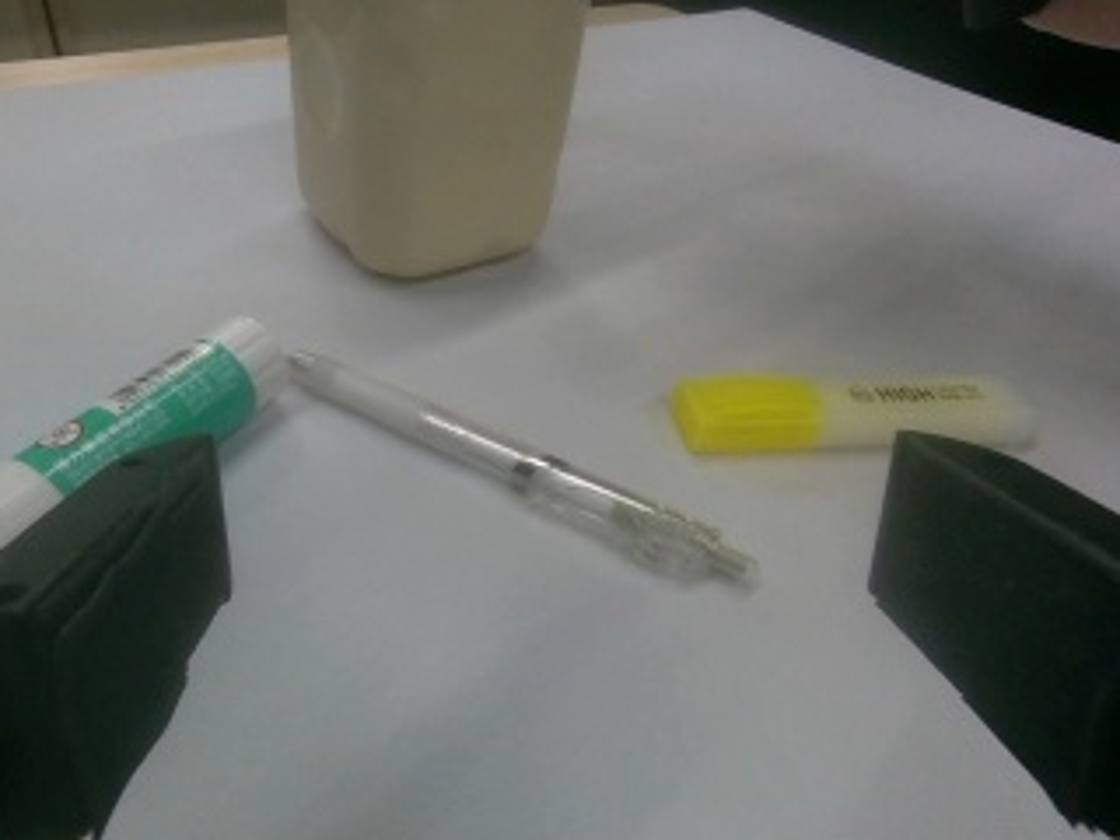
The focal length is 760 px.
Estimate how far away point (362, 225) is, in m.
0.261
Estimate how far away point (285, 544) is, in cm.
18.4
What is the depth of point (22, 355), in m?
0.224
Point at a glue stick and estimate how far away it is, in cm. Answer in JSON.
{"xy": [201, 393], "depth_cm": 19.0}
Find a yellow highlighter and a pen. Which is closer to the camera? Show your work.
Yellow highlighter: at (736, 411), depth: about 22.2 cm
Pen: at (663, 537), depth: about 19.7 cm
Comparison: 19.7 < 22.2
Answer: pen
